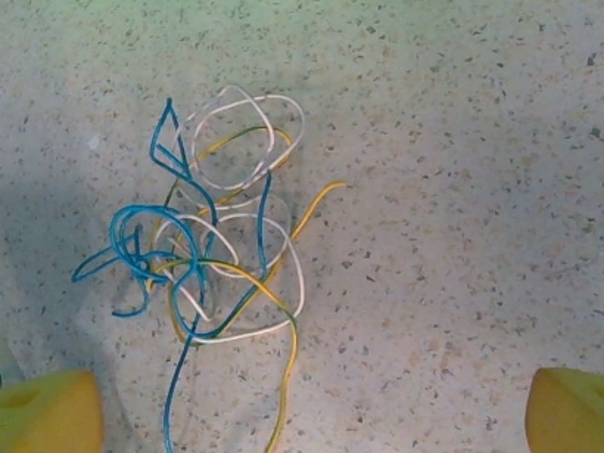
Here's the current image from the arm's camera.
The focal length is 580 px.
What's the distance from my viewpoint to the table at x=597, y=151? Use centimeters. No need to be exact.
22 cm
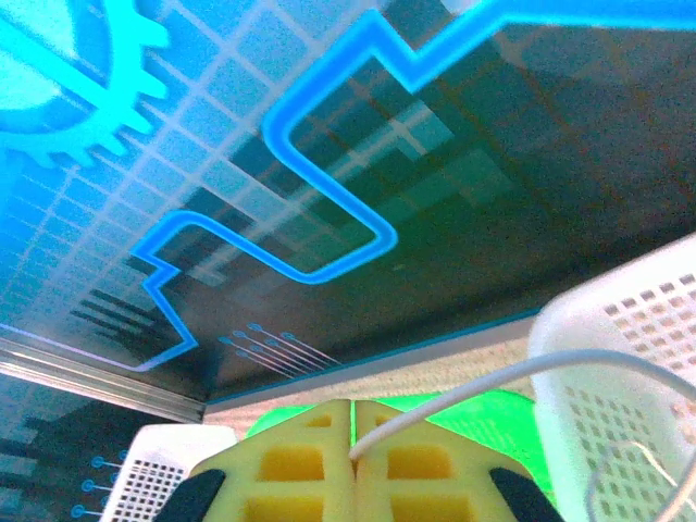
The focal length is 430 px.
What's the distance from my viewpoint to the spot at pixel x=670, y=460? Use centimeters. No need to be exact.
26 cm
